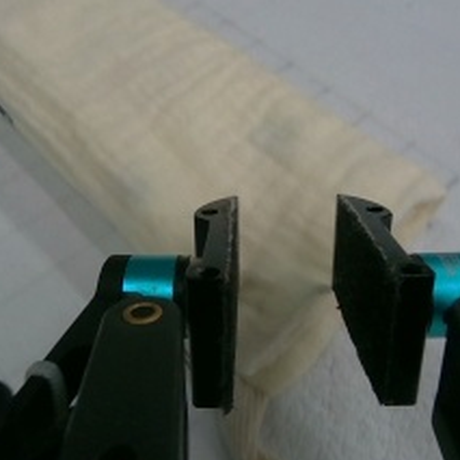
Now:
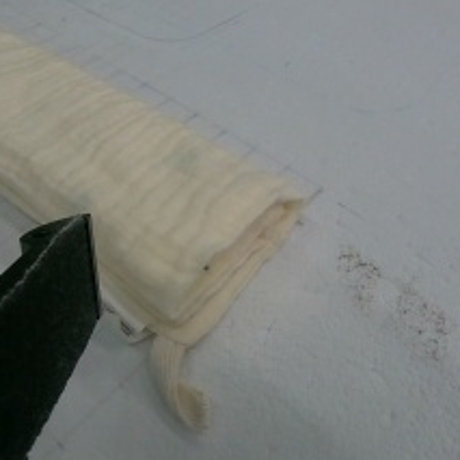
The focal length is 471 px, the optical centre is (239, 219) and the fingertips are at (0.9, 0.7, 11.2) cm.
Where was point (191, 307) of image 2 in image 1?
[285, 343]
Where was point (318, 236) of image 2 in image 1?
[454, 245]
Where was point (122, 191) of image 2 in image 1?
[190, 181]
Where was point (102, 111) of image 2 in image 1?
[172, 54]
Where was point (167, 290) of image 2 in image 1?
[256, 321]
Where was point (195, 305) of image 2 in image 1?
[290, 340]
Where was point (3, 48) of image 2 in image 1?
out of view
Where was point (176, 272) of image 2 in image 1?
[269, 296]
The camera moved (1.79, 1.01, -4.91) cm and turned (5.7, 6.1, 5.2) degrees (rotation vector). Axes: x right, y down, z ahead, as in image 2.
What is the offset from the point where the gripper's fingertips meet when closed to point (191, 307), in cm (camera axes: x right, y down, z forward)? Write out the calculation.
Match in image 1: (285, 343)
Lens distortion: small
With the camera's turn undone = (285, 343) rotated by (-5.7, -6.1, -5.2) degrees = (249, 391)
Disparity in y = 391 - 307 = 84 px
Pixels from centre = 391 - 219 = 172 px
Depth = (focal length × move down - pixels from centre × move ahead) / disparity = (471 × 1.01 - 172 × (-4.91)) / 84 = (475.71 - (-844.52)) / 84 = 1320.23 / 84 = 15.7 cm
Right of the camera = (x - centre x) × depth / focal length = (191 - 239) × 15.7 / 471 = -1.6 cm
Down from the camera = (y - centre y) × depth / focal length = (307 - 219) × 15.7 / 471 = 2.9 cm
From the fingertips = (right, down, depth) - fingertips = (-1.6, 2.9, 15.7) - (0.9, 0.7, 11.2) = (-2.5, 2.2, 4.5) cm
Between the fingers? no
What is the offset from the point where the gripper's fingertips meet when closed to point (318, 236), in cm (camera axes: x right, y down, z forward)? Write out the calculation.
Match in image 1: (454, 245)
Lens distortion: small
With the camera's turn undone = (454, 245) rotated by (-5.7, -6.1, -5.2) degrees = (401, 273)
Disparity in x = 401 - 318 = 83 px
Pixels from centre = 401 - 239 = 162 px
Depth = (focal length × move right - pixels from centre × move ahead) / disparity = (471 × 1.79 - 162 × (-4.91)) / 83 = (843.09 - (-795.42)) / 83 = 1638.51 / 83 = 19.7 cm
Right of the camera = (x - centre x) × depth / focal length = (318 - 239) × 19.7 / 471 = 3.3 cm
Down from the camera = (y - centre y) × depth / focal length = (236 - 219) × 19.7 / 471 = 0.7 cm
From the fingertips = (right, down, depth) - fingertips = (3.3, 0.7, 19.7) - (0.9, 0.7, 11.2) = (2.4, 0.0, 8.5) cm
Between the fingers? no
